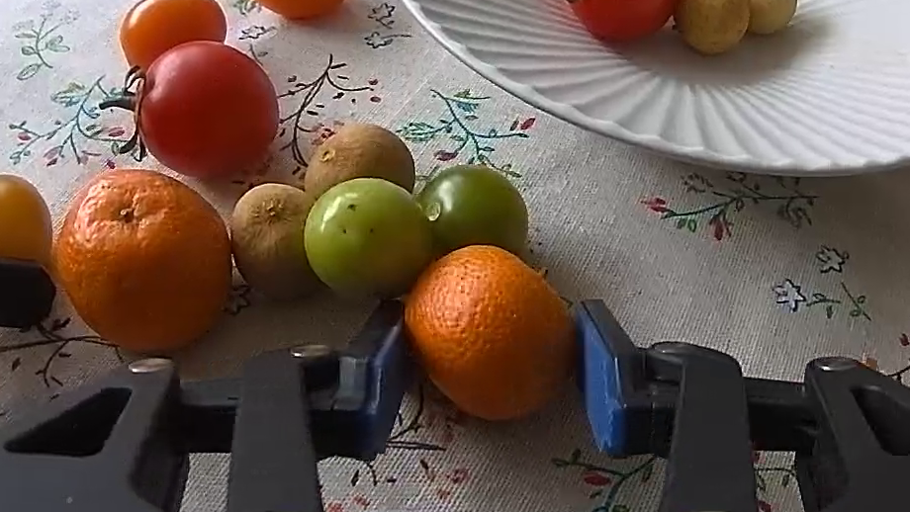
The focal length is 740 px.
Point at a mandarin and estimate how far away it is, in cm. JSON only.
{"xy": [488, 324], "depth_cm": 12.8}
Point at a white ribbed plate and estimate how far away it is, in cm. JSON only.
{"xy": [889, 61], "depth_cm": 21.4}
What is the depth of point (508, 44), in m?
0.194
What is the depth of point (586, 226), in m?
0.196
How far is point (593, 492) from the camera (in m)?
0.143
